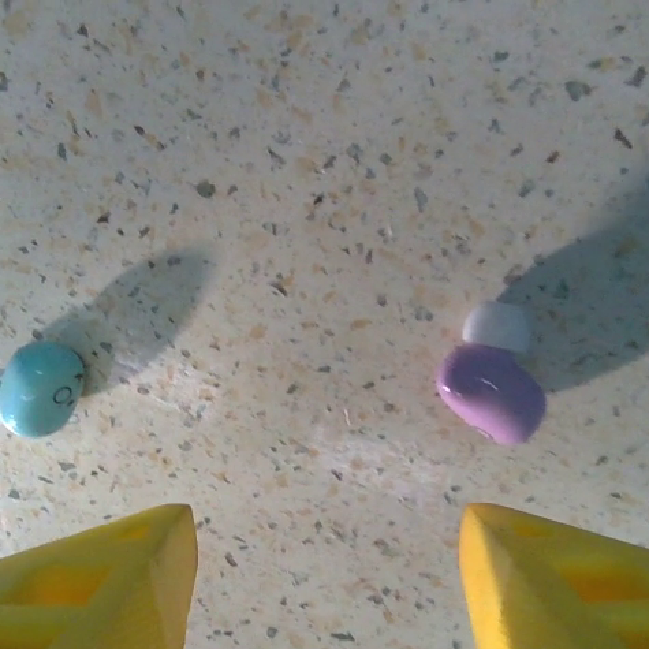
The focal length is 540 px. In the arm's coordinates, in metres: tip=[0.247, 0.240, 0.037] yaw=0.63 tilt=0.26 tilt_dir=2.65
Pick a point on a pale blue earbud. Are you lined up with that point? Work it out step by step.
Pale blue earbud: pixel (33, 390)
Where the gripper would land: (339, 462)
Gap right in the picture ≈ -0.060 m
Gap up in the picture ≈ 0.021 m
Picture right, in the arm's axes = (cos(yaw), sin(yaw)) = (cos(0.63), sin(0.63)) = (0.808, 0.589)
Picture up, in the arm's axes = (-sin(yaw), cos(yaw)) = (-0.589, 0.808)
Move = gap right × picture right + gap up × picture up = -0.060 × (0.808, 0.589) + 0.021 × (-0.589, 0.808) = (-0.061, -0.018) m
Target = tip + move = (0.247, 0.240) + (-0.061, -0.018) = (0.186, 0.222) m
Distance to move = √((-0.061)² + (-0.018)²) = 0.064 m
Lined up (within 0.02 m)? 0.064 ≥ 0.02, so no
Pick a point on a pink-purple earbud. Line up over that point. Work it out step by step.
Pink-purple earbud: pixel (492, 391)
Where the gripper would land: (339, 462)
Gap right in the picture ≈ 0.030 m
Gap up in the picture ≈ 0.021 m
Picture right, in the arm's axes = (cos(yaw), sin(yaw)) = (cos(0.63), sin(0.63)) = (0.808, 0.589)
Picture up, in the arm's axes = (-sin(yaw), cos(yaw)) = (-0.589, 0.808)
Move = gap right × picture right + gap up × picture up = 0.030 × (0.808, 0.589) + 0.021 × (-0.589, 0.808) = (0.012, 0.035) m
Target = tip + move = (0.247, 0.240) + (0.012, 0.035) = (0.259, 0.275) m
Distance to move = √(0.012² + 0.035²) = 0.037 m
Lined up before the move (within 0.02 m)? 0.037 ≥ 0.02, so no
